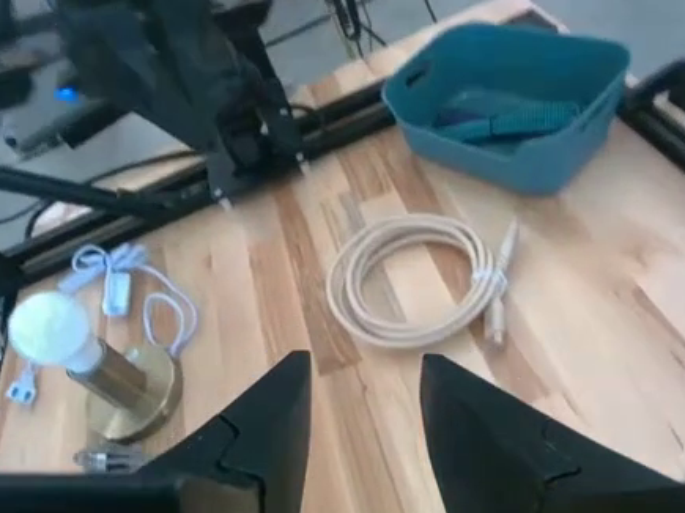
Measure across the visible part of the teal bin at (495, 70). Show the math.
Physical size ≈ 21.5 cm
Opposite edges: (386, 81), (608, 125)
Size in pixels = √((608 - 386)² + (125 - 81)²) = 226 px
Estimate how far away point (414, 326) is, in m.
0.429
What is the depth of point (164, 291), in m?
0.569
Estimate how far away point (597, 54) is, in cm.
46.1
